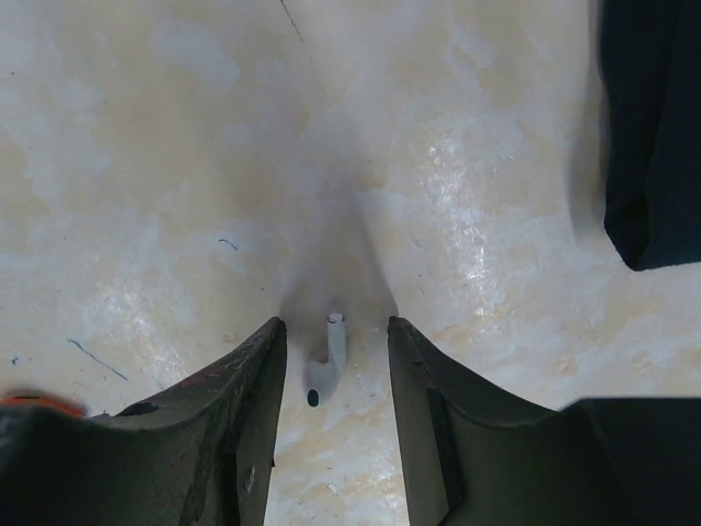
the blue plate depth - not in this picture
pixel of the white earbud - (332, 361)
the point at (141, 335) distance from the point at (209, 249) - 4 cm
